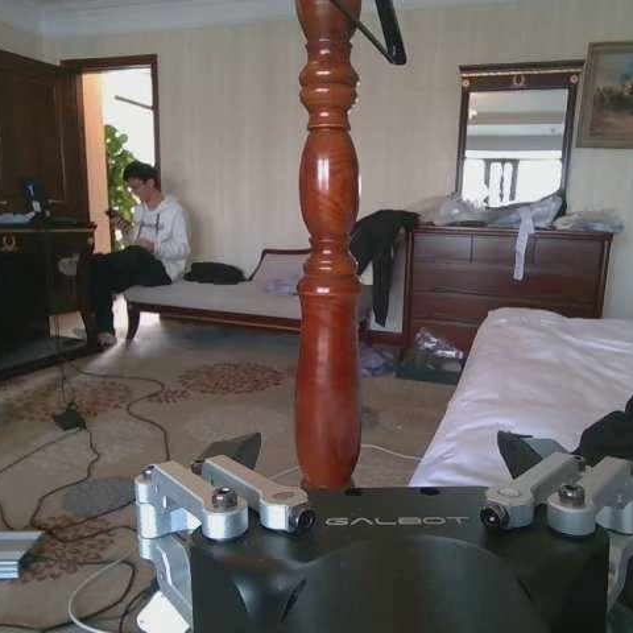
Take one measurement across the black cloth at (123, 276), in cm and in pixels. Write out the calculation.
True span ≈ 50.2 cm
Opposite edges: (92, 304), (151, 253)
Span in the image = √((151 - 92)² + (304 - 253)²) = 78 px
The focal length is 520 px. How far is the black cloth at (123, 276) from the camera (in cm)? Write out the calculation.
Distance = focal length × true span / span in the image = 520 × 50.2 / 78 = 334.7 cm
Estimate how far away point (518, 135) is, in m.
3.355
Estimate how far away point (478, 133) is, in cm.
342.5
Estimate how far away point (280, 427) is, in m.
2.282
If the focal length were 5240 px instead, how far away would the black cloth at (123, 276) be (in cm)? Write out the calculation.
Distance = focal length × true span / span in the image = 5240 × 50.2 / 78 = 3372.4 cm
